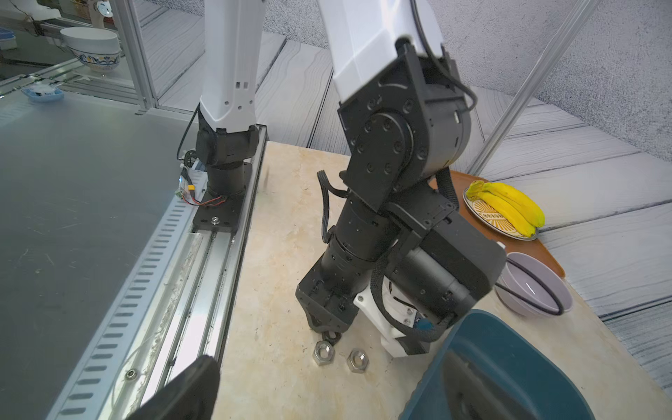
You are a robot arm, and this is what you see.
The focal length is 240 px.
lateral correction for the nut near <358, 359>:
Right
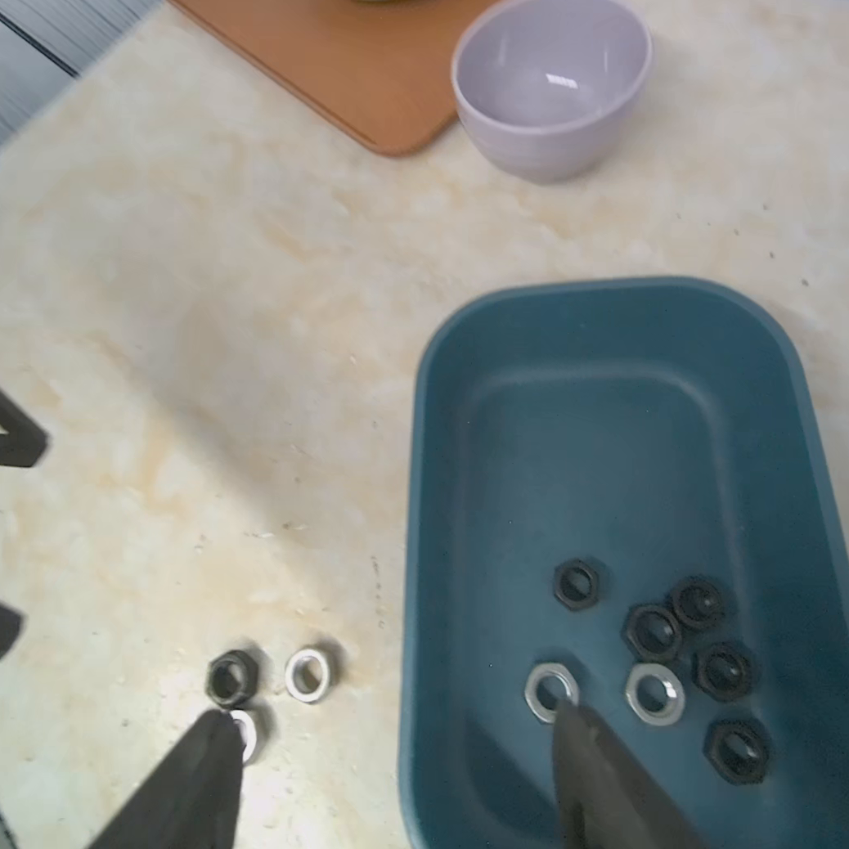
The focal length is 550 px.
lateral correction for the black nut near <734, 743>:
Right
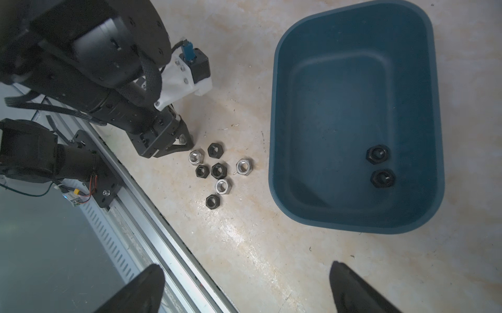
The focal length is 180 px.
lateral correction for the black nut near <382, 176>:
Right
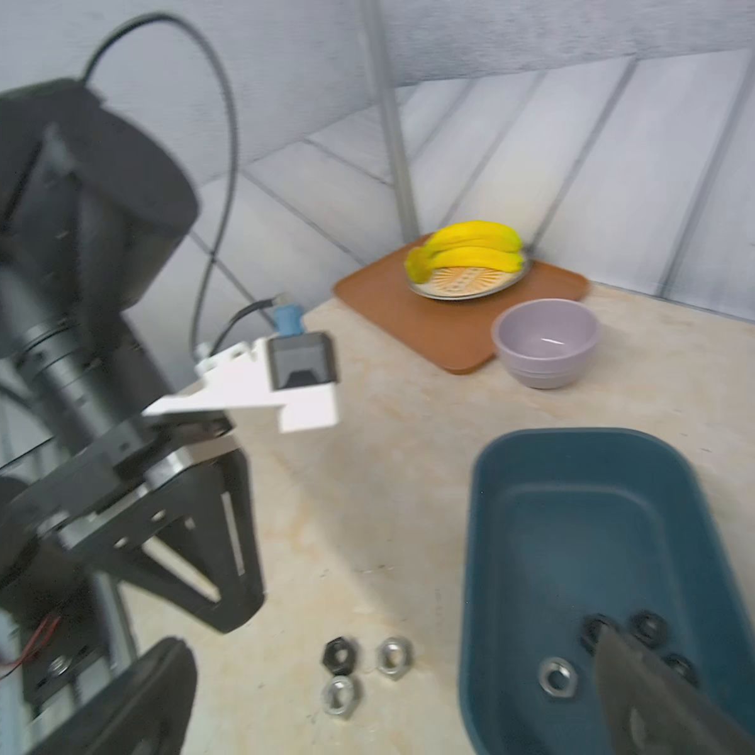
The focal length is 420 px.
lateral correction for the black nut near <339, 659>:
Left
